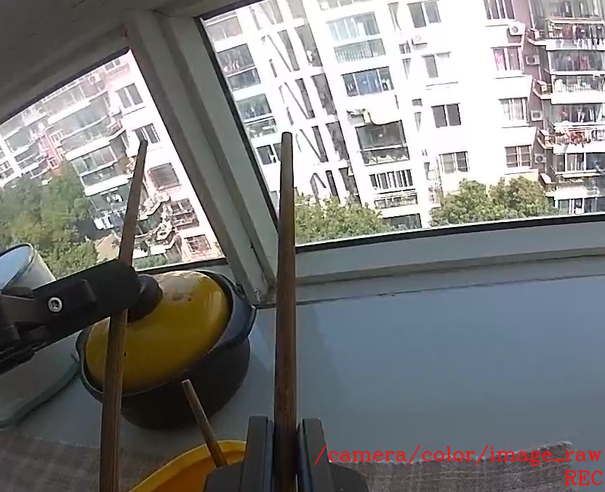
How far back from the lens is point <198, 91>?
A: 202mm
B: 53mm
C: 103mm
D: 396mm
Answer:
D
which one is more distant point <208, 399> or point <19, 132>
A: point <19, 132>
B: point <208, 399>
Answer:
A
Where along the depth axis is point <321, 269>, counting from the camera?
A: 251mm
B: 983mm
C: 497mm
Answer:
C
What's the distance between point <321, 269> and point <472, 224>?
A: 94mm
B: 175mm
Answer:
B
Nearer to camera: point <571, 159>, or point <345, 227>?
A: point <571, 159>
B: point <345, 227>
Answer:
A
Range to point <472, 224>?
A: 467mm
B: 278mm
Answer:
A
